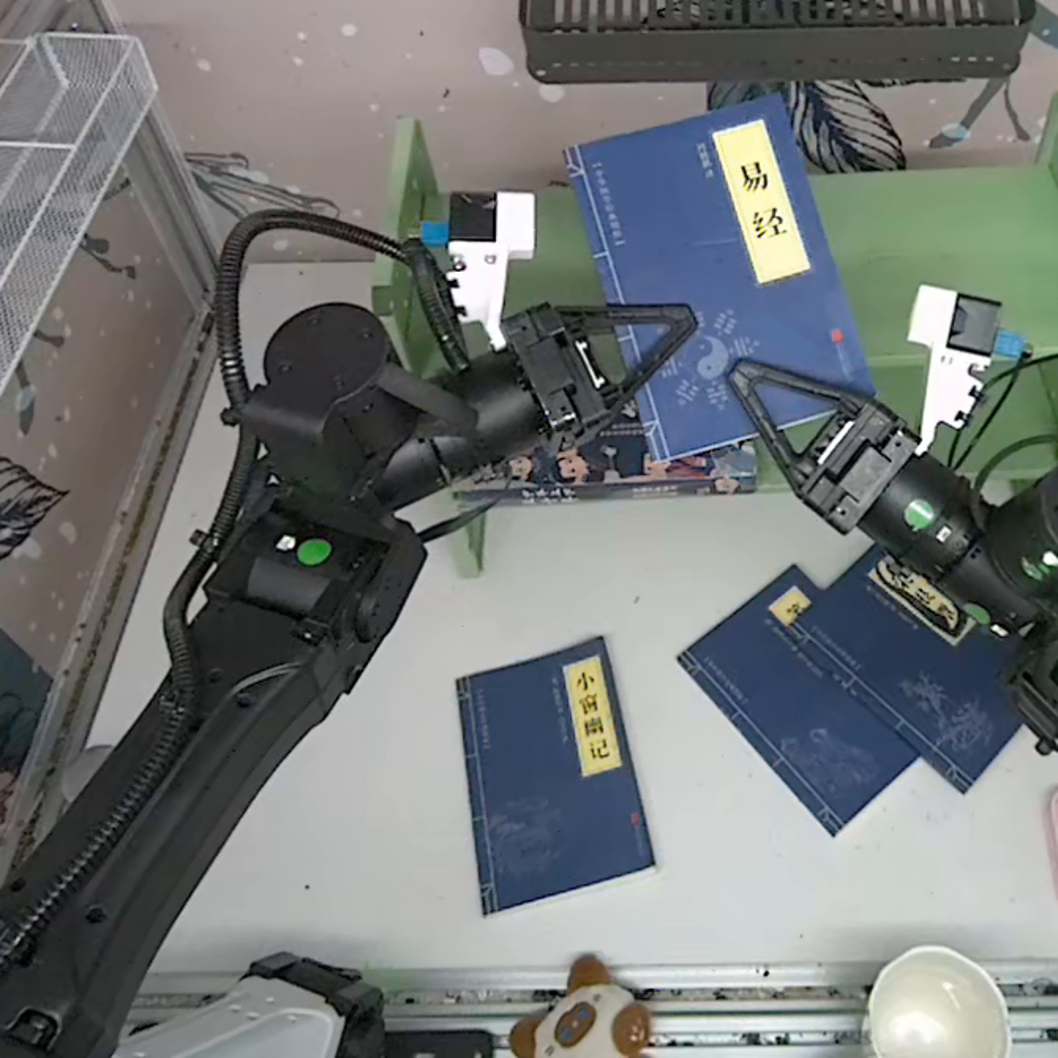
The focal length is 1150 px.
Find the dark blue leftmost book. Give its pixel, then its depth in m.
(556, 793), 0.865 m
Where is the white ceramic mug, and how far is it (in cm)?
(938, 1020), 75.8 cm
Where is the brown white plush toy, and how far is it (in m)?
(589, 1046), 0.737 m
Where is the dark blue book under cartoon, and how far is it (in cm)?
(784, 665), 92.8 cm
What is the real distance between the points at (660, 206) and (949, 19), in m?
0.417
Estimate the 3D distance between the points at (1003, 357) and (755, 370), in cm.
13.4
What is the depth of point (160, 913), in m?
0.448
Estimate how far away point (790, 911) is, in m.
0.820
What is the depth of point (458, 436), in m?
0.583
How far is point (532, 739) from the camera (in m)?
0.894
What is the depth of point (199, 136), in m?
1.134
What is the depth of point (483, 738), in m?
0.895
